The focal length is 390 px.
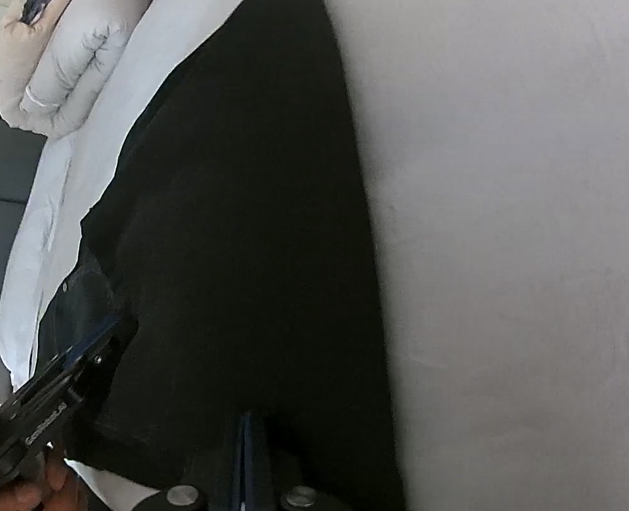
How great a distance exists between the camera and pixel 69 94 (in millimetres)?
1016

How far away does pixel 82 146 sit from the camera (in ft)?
2.851

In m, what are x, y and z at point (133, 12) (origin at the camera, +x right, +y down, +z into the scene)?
(-0.448, -0.700, 0.837)

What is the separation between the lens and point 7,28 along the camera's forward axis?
697mm

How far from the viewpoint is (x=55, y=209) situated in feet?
3.625

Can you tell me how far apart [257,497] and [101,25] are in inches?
43.59

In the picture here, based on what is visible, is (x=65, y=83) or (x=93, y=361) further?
(x=65, y=83)

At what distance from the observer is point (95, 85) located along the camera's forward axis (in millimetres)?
983

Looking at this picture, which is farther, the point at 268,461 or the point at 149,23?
the point at 149,23

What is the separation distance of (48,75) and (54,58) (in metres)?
0.076

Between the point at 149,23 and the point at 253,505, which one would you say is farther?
the point at 149,23

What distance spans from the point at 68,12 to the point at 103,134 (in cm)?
63.2

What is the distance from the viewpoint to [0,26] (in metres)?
0.696

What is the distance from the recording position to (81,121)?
1.148 m

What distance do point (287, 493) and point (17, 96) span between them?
1458 mm

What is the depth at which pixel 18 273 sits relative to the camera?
107.2 centimetres

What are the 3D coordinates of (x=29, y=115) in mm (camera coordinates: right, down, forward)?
(-981, -564, 1066)

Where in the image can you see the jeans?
(246, 196)
